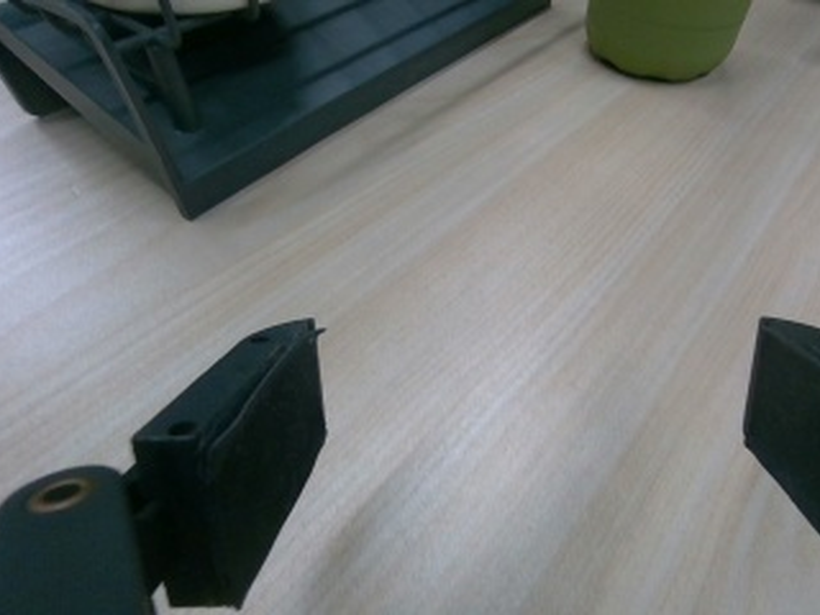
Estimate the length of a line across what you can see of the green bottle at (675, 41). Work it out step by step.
Actual span ≈ 6.2 cm
Endpoints: (590, 41), (734, 41)
Apparent span = 734 − 590 = 144 px
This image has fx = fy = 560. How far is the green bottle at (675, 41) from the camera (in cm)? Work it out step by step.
Distance = focal length × actual span / apparent span = 560 × 6.2 / 144 = 24.1 cm
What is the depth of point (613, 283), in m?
0.169
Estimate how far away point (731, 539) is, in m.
0.122
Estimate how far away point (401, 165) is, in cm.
20.0
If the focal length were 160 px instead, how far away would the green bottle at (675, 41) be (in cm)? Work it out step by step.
Distance = focal length × actual span / apparent span = 160 × 6.2 / 144 = 6.9 cm
